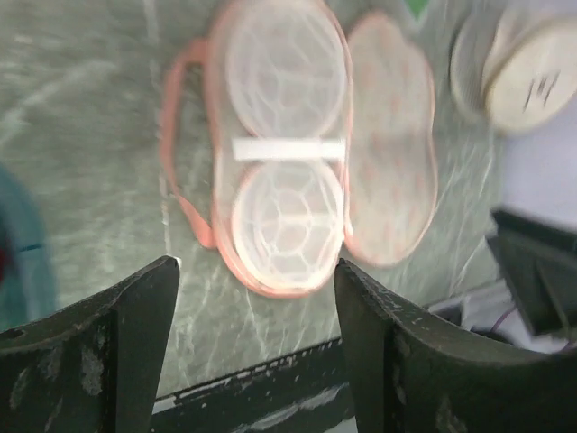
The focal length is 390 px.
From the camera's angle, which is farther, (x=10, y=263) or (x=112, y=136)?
(x=112, y=136)

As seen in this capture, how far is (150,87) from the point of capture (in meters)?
0.344

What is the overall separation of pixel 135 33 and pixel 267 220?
8.52 inches

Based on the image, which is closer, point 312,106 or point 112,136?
point 112,136

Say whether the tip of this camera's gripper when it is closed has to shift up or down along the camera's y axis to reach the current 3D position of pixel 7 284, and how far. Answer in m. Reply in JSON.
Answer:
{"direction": "down", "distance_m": 0.032}

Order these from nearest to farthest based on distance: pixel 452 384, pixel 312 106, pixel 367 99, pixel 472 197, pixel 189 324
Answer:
pixel 452 384 < pixel 189 324 < pixel 312 106 < pixel 367 99 < pixel 472 197

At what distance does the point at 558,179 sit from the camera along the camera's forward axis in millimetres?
675

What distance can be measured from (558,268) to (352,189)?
252mm

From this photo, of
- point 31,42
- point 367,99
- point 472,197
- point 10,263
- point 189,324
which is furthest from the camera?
point 472,197

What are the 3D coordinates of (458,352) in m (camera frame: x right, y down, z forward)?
(0.028, 0.023, 0.065)

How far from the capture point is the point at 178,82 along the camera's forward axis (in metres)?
0.358

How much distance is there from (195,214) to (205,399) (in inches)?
7.57

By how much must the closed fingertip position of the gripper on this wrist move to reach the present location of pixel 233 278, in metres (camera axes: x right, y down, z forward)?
(-0.045, 0.047, 0.259)

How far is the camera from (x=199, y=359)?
1.284 feet

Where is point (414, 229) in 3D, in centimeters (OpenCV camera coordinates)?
(18.1, 1.9, 57.0)

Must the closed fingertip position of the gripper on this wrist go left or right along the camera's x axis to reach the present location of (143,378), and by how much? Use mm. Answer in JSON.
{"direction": "left", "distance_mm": 28}

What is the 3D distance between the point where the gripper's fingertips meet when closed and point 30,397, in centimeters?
9.6

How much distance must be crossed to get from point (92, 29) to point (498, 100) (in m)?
0.501

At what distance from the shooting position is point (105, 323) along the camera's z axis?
0.084 m

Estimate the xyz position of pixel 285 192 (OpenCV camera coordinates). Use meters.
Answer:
(-0.004, -0.026, 0.431)

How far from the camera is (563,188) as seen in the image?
670 mm

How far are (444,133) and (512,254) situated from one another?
0.348 m

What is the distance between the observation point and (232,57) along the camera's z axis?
1.222 feet

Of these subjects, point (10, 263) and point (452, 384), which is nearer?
point (452, 384)

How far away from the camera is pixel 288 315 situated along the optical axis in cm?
45.1

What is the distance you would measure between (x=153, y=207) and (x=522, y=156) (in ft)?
2.180

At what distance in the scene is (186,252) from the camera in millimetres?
375
